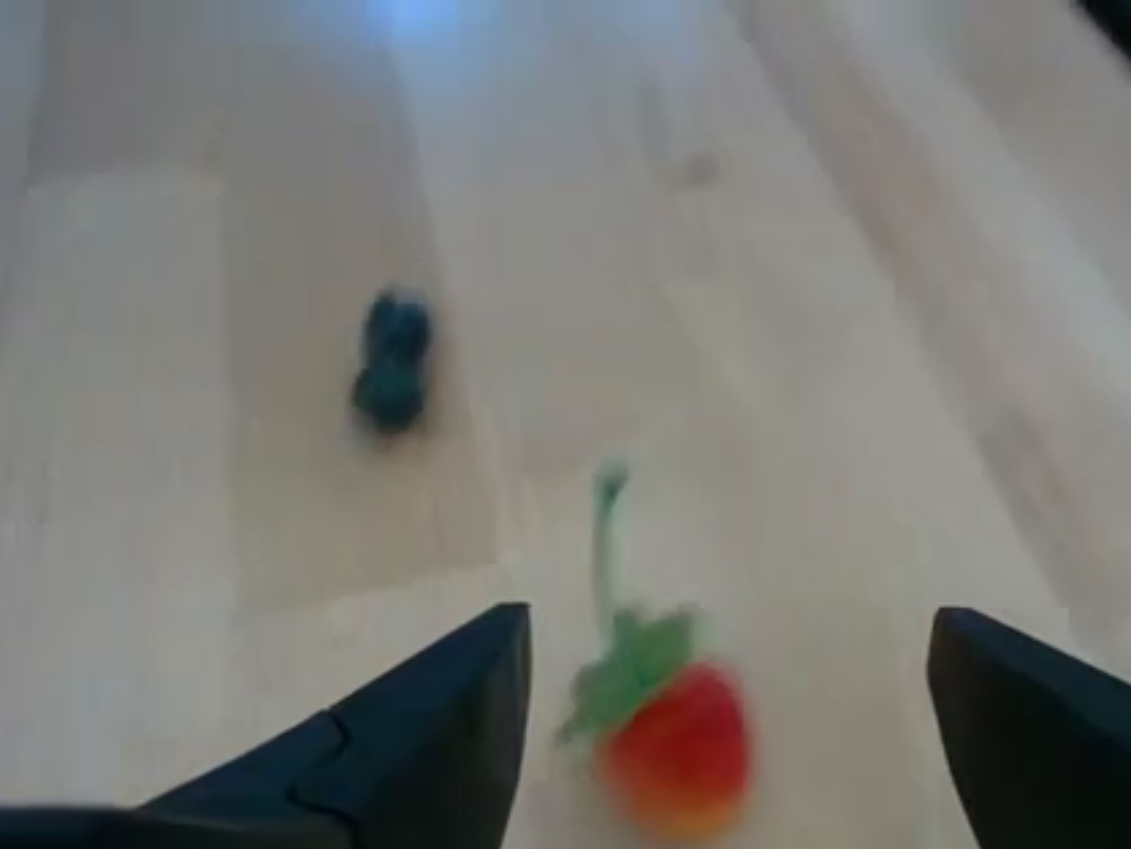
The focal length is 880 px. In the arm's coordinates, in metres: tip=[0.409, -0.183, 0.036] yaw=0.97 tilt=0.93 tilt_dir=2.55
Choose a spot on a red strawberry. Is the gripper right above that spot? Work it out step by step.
Red strawberry: at (676, 752)
Spot straight below the gripper: (708, 739)
Error right in the picture: about -0.005 m
Error up in the picture: about -0.002 m
Picture right, in the arm's axes = (cos(yaw), sin(yaw)) = (cos(0.97), sin(0.97)) = (0.565, 0.825)
Picture up, in the arm's axes = (-sin(yaw), cos(yaw)) = (-0.825, 0.565)
Move = error right * picture right + error up * picture up = -0.005 * (0.565, 0.825) + (-0.002) * (-0.825, 0.565) = (-0.001, -0.005) m
Goal = tip + move = (0.409, -0.183) + (-0.001, -0.005) = (0.408, -0.188) m
Length of the move = sqrt((-0.001)^2 + (-0.005)^2) = 0.005 m
Lined up (within 0.02 m)? 0.005 < 0.02, so yes
